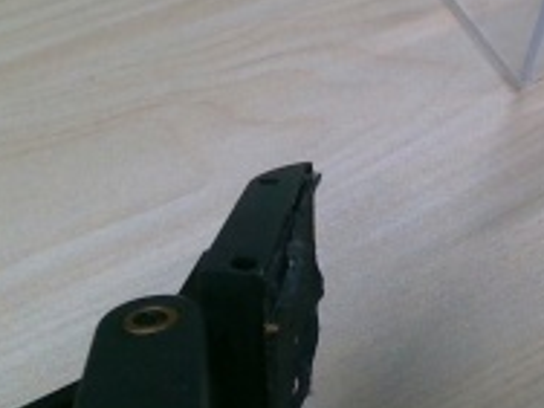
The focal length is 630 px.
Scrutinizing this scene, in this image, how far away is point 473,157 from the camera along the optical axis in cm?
16.1

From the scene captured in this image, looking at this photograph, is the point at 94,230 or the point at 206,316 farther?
the point at 94,230

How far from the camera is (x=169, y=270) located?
0.160 meters

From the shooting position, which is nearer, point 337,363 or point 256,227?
point 256,227

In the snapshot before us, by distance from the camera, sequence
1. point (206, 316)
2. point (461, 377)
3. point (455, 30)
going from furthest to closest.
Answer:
point (455, 30) > point (461, 377) > point (206, 316)

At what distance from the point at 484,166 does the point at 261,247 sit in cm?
9.8

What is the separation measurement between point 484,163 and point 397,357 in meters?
0.056

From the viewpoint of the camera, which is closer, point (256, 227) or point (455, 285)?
point (256, 227)

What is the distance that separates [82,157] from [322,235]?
0.069 meters

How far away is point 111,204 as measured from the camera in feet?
0.560

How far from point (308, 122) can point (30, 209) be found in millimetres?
74

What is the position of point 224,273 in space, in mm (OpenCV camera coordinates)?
(-5, 8, 75)

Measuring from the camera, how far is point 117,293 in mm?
159

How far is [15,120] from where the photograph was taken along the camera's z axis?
18.8cm

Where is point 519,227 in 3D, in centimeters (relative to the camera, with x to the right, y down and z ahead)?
(6.2, 0.6, 15.0)

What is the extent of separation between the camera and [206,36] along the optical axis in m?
0.193

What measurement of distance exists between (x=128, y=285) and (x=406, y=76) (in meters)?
0.092

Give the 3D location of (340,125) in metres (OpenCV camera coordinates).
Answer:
(0.019, -0.021, 0.171)

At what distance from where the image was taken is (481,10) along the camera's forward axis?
0.598 feet

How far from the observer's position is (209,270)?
0.075 meters

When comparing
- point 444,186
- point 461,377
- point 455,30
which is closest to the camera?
point 461,377

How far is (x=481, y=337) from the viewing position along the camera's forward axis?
140mm

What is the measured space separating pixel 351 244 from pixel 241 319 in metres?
0.083
